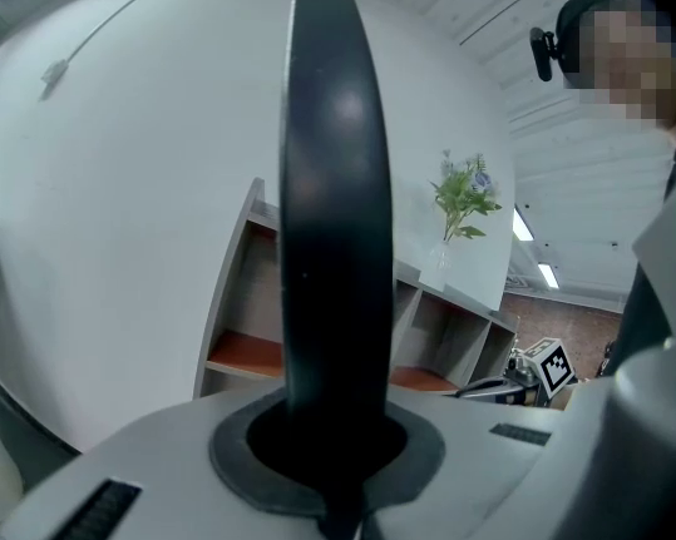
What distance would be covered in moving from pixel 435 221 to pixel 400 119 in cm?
31.6

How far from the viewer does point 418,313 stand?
50.5cm

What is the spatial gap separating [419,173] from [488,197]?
21.8cm

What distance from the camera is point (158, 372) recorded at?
27.6 cm

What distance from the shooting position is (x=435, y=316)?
0.532m

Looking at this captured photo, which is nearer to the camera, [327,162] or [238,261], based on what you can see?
[327,162]

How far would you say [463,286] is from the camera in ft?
1.887

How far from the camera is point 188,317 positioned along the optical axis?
306 mm

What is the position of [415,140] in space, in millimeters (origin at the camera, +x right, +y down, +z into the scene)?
(234, -382, 489)

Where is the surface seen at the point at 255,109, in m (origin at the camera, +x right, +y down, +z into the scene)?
(-0.176, -0.364, 0.330)

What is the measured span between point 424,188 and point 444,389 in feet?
1.777

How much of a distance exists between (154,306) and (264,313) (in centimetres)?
23.3

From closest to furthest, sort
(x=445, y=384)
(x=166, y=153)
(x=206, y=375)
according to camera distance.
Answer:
(x=206, y=375) < (x=166, y=153) < (x=445, y=384)

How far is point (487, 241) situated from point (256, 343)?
0.824 meters

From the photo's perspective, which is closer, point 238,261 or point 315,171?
point 315,171

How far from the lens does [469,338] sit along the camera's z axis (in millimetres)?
473

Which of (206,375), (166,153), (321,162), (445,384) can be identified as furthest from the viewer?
(445,384)

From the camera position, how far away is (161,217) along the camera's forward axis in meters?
0.279

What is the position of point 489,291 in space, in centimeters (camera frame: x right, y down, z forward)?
(60.3, 7.7, 65.0)

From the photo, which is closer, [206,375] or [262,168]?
[206,375]

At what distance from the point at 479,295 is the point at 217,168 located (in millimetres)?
875

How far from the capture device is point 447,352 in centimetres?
52.1

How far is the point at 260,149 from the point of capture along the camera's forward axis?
0.343m
